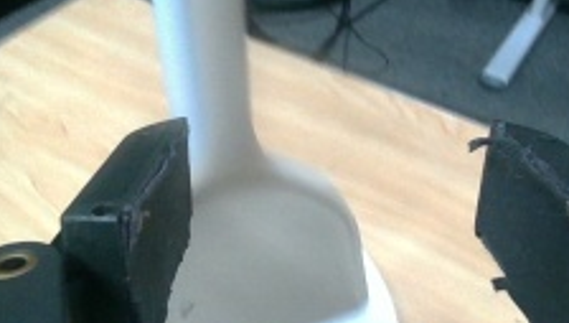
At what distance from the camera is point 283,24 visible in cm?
164.4

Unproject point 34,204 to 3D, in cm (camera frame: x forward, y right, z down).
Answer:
(42.0, -19.0, 3.3)

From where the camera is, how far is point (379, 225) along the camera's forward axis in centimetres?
40.3

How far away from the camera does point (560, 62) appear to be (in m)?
1.484

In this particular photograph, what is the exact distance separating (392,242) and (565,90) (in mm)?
1226

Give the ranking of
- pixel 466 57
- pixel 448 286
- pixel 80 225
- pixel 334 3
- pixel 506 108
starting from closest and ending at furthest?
pixel 80 225
pixel 448 286
pixel 506 108
pixel 466 57
pixel 334 3

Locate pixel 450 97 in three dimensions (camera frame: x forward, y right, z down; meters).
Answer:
(1.396, 0.422, -0.162)

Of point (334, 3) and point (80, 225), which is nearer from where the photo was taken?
point (80, 225)

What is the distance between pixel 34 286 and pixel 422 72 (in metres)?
1.486

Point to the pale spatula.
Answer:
(252, 214)

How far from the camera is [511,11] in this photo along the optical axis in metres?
1.656

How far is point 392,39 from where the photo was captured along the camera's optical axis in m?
1.579

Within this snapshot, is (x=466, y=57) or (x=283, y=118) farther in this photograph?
(x=466, y=57)

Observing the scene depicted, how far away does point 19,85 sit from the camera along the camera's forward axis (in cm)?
51.7

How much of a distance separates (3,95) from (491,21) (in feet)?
4.797

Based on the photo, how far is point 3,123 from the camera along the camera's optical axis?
1.579 ft

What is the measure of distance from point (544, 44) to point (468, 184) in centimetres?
130.6

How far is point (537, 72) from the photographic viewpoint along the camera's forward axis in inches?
57.44
